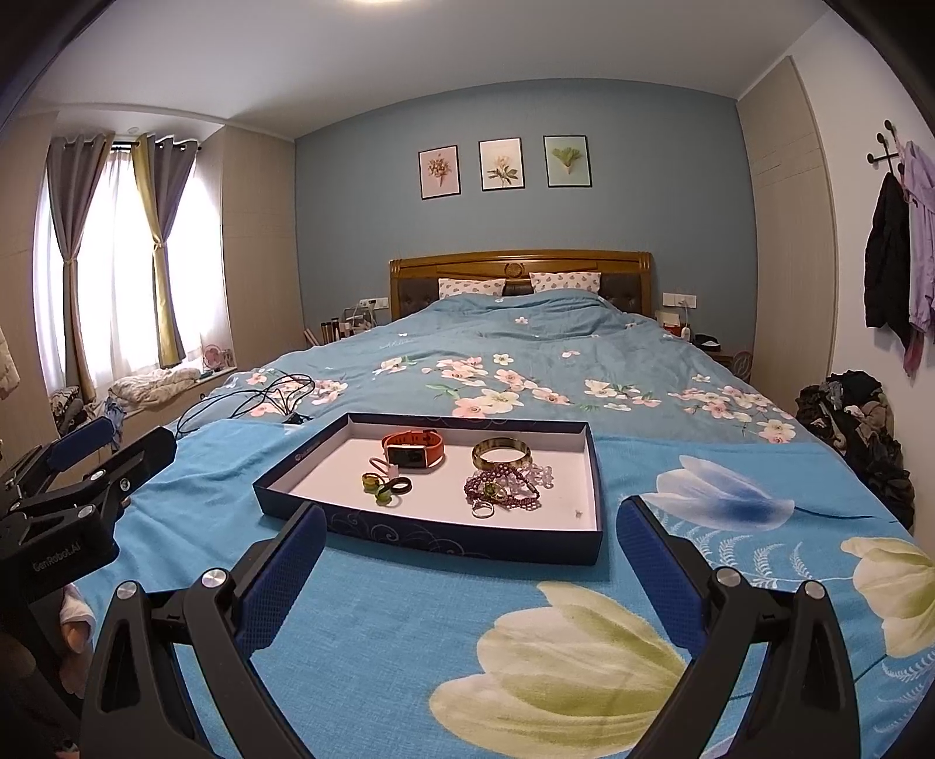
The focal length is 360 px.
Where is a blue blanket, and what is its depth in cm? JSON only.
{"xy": [409, 631], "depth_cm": 18.2}
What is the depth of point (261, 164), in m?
2.035
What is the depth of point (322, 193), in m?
2.438
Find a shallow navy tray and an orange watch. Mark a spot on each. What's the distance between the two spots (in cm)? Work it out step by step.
Shallow navy tray: pixel (455, 541), depth ≈ 24.1 cm
Orange watch: pixel (414, 448), depth ≈ 36.0 cm
Offset in the image plane ≈ 7.0 cm
Depth offset = 36.0 - 24.1 = 11.9 cm
Distance = √(offset in the image plane² + depth offset²) = √(7.0² + 11.9²) = 13.8 cm
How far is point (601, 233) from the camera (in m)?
2.056
